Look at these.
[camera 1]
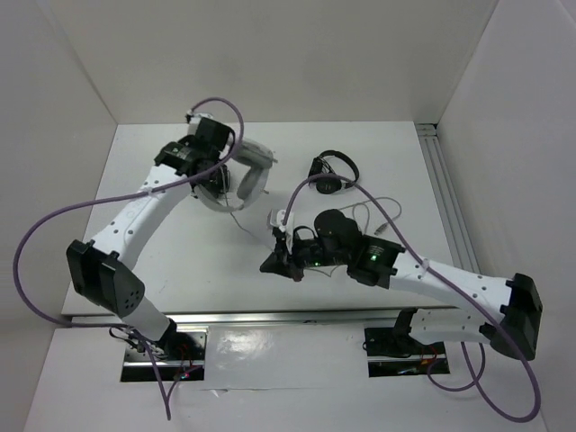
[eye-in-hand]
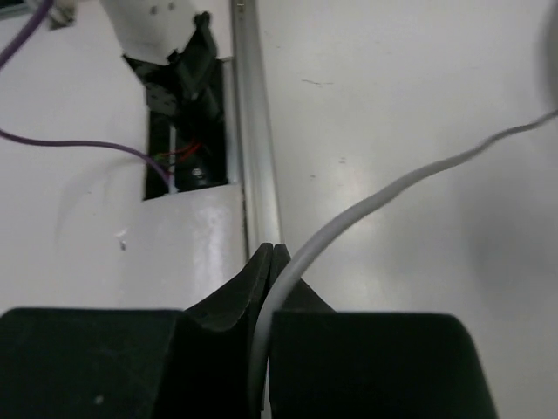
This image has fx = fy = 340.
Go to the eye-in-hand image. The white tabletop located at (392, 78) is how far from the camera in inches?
17.5 inches
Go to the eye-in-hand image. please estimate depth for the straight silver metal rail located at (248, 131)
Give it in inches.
17.9 inches
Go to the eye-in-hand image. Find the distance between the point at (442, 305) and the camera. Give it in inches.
13.3 inches
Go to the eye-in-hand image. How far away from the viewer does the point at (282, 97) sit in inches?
18.1 inches
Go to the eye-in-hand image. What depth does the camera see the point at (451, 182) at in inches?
15.1 inches
